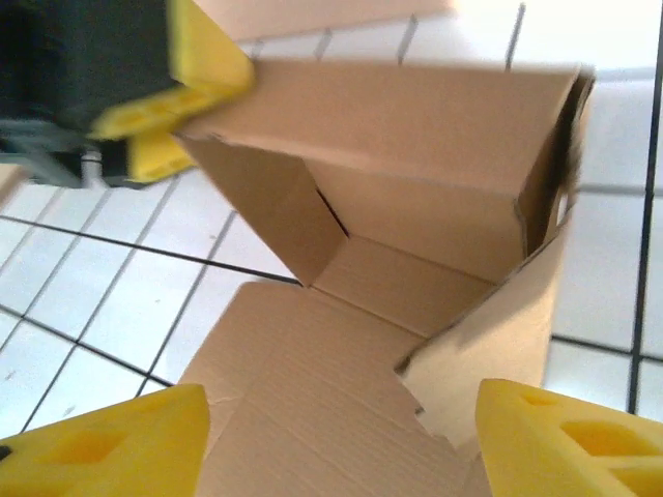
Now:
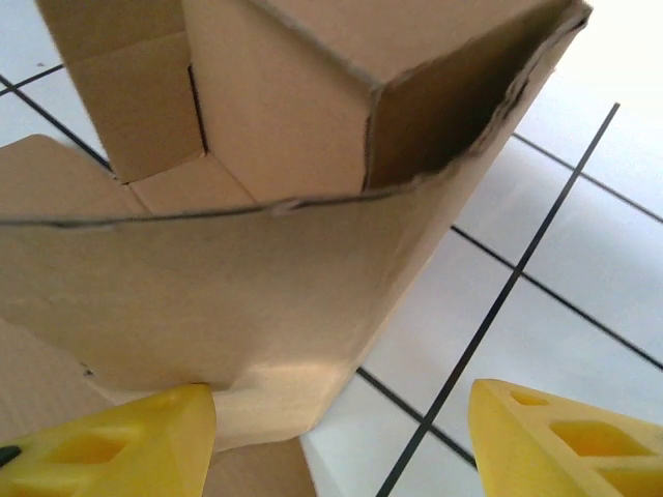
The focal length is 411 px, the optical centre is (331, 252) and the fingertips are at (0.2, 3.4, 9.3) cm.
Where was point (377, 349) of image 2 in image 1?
[558, 314]
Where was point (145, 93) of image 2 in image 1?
[302, 222]
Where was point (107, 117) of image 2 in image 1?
[286, 250]
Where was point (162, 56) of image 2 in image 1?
[301, 193]
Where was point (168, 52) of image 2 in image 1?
[304, 188]
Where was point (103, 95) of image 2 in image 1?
[280, 240]
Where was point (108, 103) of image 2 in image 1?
[284, 240]
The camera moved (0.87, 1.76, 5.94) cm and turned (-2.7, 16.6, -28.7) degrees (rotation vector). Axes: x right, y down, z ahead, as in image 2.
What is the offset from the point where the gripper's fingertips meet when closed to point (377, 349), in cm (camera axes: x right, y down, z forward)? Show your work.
Match in image 1: (558, 314)
Lens distortion: small
Without the rotation = (558, 314) rotated by (2.7, -16.6, 28.7) degrees = (378, 354)
Disparity in y = 354 - 349 = 5 px, too small to triangulate
Depth by eye ≈ 19.1 cm
Right of the camera = (x - centre x) × depth / focal length = (377 - 331) × 19.1 / 411 = 2.1 cm
Down from the camera = (y - centre y) × depth / focal length = (349 - 252) × 19.1 / 411 = 4.5 cm
Offset = (right, down, depth) - fingertips = (2.1, 4.5, 19.1) - (0.2, 3.4, 9.3) = (1.9, 1.1, 9.8) cm
Between the fingers? no
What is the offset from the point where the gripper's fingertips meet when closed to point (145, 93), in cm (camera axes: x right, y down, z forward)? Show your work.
Match in image 1: (302, 222)
Lens distortion: small
Without the rotation = (302, 222) rotated by (2.7, -16.6, 28.7) degrees = (206, 159)
Disparity in y = 159 - 93 = 66 px
Pixels from centre = 159 - 252 = -93 px
Depth = (focal length × move down - pixels from centre × move ahead) / disparity = (411 × 1.76 - (-93) × 5.94) / 66 = (723.36 - (-552.42)) / 66 = 1275.78 / 66 = 19.3 cm
Right of the camera ≈ -8.9 cm
Down from the camera ≈ -7.6 cm
Offset = (right, down, depth) - fingertips = (-8.9, -7.6, 19.3) - (0.2, 3.4, 9.3) = (-9.1, -11.0, 10.0) cm
Between the fingers? no
